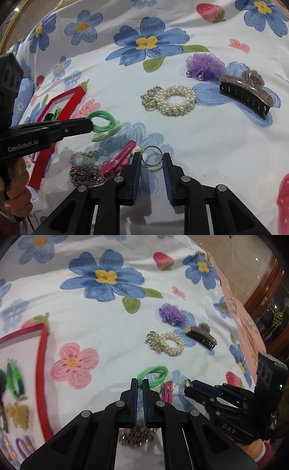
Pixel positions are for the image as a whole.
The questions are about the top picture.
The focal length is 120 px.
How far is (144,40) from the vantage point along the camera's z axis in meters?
0.367

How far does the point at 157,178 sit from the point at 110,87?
0.731 ft

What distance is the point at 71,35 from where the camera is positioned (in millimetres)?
370

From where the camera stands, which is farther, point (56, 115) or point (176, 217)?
point (56, 115)

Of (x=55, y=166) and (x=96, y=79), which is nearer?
(x=55, y=166)

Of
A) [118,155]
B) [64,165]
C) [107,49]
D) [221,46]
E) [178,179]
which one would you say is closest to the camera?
[178,179]

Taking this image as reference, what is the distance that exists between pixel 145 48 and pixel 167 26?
5.60 inches

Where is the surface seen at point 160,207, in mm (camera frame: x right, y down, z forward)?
(14, 88, 94)

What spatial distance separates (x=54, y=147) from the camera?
211 mm

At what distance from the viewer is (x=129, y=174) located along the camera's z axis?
0.282 ft

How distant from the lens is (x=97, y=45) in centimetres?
41.4

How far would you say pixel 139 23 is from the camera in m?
0.361

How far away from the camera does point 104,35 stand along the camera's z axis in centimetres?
38.7

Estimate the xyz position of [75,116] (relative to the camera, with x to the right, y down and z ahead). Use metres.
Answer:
(-0.163, -0.005, 0.255)

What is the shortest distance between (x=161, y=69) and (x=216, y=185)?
237 millimetres

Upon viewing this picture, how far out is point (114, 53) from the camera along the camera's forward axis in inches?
15.22

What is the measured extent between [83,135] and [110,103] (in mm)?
80
